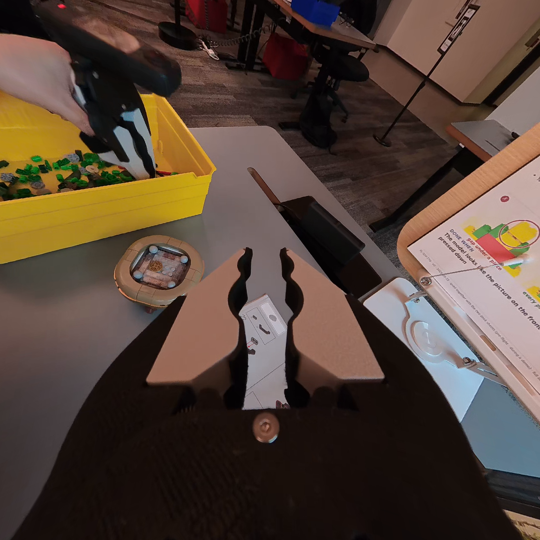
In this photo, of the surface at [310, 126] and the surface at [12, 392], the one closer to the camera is the surface at [12, 392].
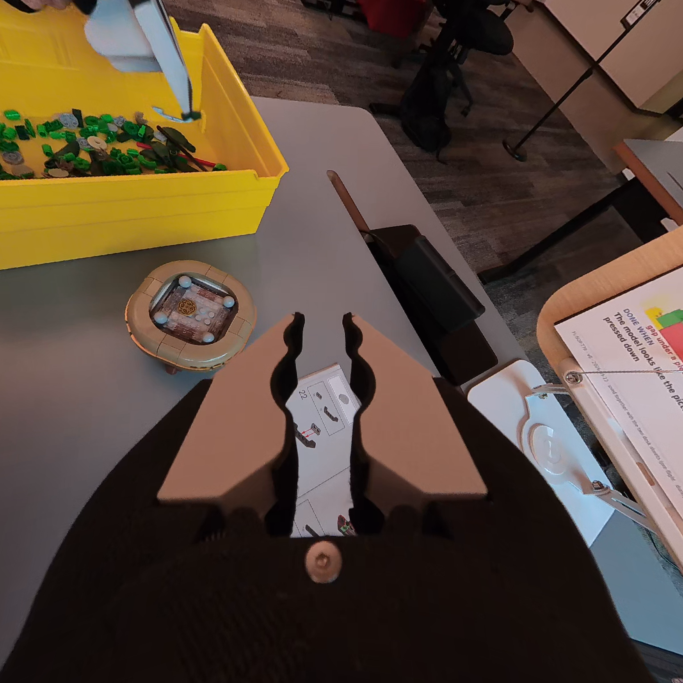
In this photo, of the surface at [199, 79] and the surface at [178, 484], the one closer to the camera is the surface at [178, 484].
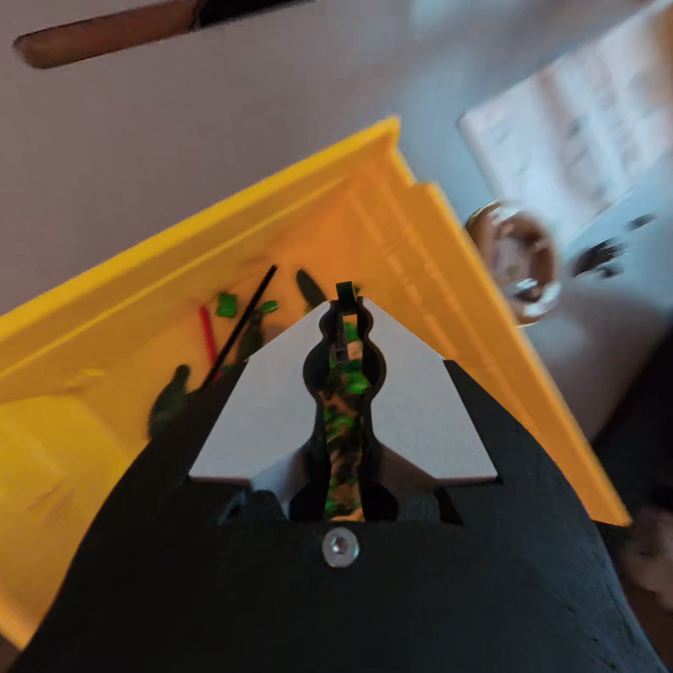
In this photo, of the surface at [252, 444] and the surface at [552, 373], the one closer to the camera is the surface at [252, 444].
